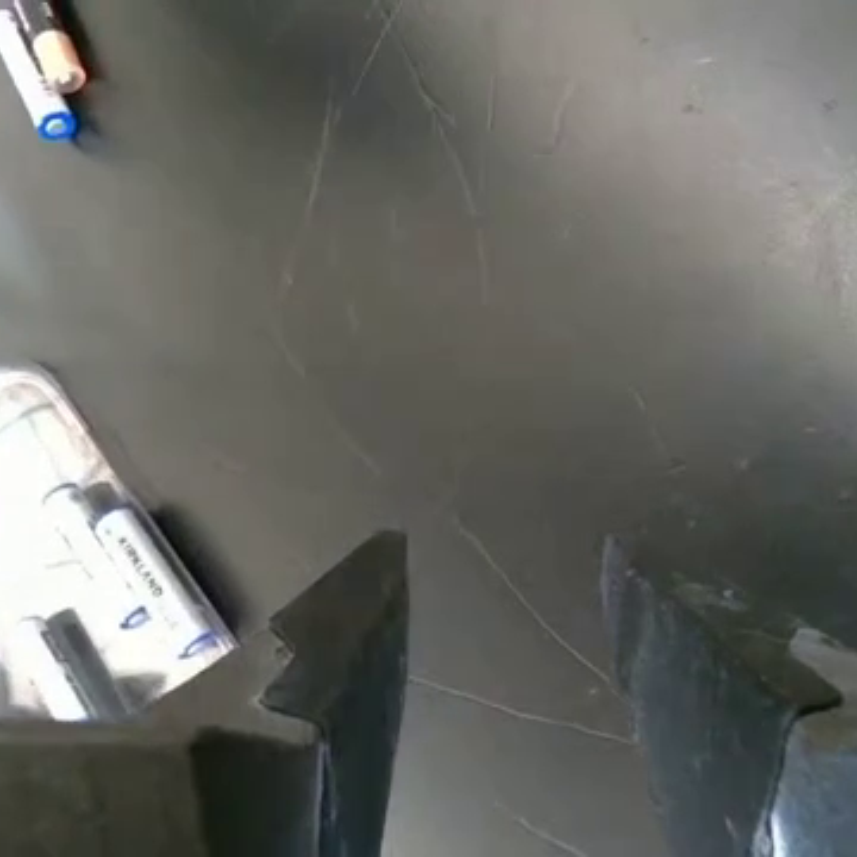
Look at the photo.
To center the gripper's aim on the loose batteries at x=41, y=55, which vertical direction in the camera picture? up
What is the remaining forward travel for the fingers to reach the loose batteries at x=41, y=55? 14.8 centimeters
How much lateral travel brings the tool tip in line with the loose batteries at x=41, y=55? 12.1 centimeters left
